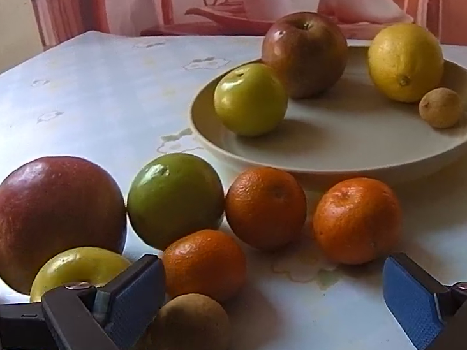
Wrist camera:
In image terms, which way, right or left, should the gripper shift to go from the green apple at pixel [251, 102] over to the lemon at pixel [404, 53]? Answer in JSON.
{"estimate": "right"}

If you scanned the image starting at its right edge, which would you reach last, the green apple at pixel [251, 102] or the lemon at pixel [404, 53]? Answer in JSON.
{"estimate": "the green apple"}

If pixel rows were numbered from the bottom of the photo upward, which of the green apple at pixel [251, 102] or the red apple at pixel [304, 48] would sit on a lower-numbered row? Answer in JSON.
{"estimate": "the green apple"}

